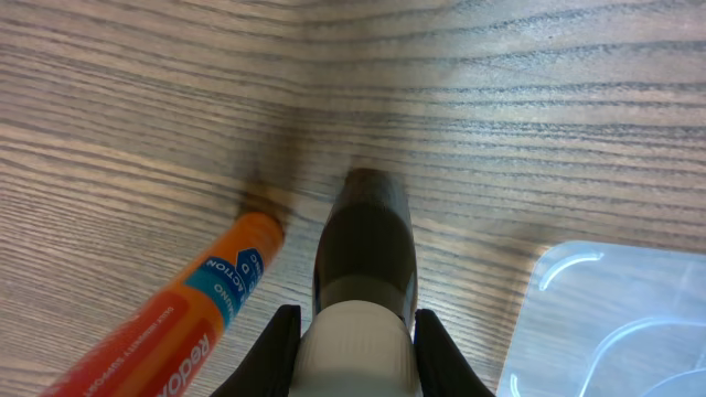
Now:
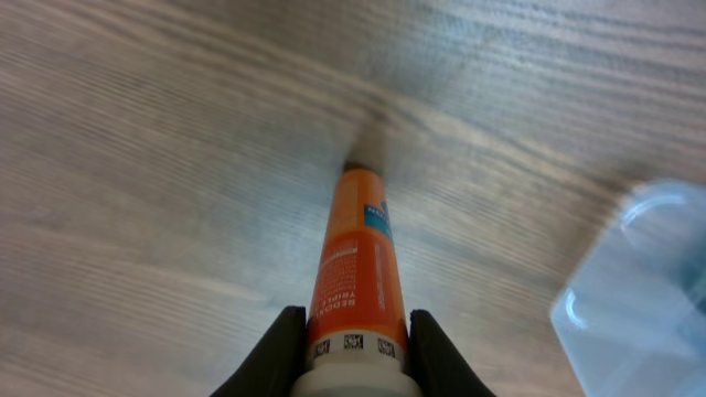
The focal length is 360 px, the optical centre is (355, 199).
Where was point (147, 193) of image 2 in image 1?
[58, 307]
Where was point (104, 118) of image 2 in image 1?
[8, 240]
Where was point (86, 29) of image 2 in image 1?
out of view
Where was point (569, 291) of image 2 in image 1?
[508, 371]
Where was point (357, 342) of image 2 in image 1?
moved
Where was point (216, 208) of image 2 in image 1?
[124, 315]
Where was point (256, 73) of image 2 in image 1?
[132, 183]
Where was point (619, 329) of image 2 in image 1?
out of view
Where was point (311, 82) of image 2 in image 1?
[182, 185]
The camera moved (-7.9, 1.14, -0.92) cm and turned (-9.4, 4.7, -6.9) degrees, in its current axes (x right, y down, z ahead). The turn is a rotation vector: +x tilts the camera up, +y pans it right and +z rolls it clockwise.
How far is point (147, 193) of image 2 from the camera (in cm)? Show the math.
Same point in image 1: (58, 307)
Lens distortion: small
Corrected for the turn = (58, 307) rotated by (9.4, -4.7, 6.9) degrees = (6, 211)
Shift in x = 6 − 147 = -141 px
Pixels from centre = 6 − 355 = -349 px
Depth = (focal length × move right − pixels from centre × move ahead) ÷ shift = (360 × (-7.9) − (-349) × (-0.92)) ÷ (-141) = (-2844 − 321.08) ÷ (-141) = -3165.08 ÷ (-141) = 22.4 cm
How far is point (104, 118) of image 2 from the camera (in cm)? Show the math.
Same point in image 1: (8, 240)
Lens distortion: small
Corrected for the turn = (8, 240) rotated by (9.4, -4.7, 6.9) degrees = (-55, 134)
Shift in x = -55 − 104 = -159 px
Pixels from centre = -55 − 355 = -410 px
Depth = (focal length × move right − pixels from centre × move ahead) ÷ shift = (360 × (-7.9) − (-410) × (-0.92)) ÷ (-159) = (-2844 − 377.2) ÷ (-159) = -3221.2 ÷ (-159) = 20.3 cm
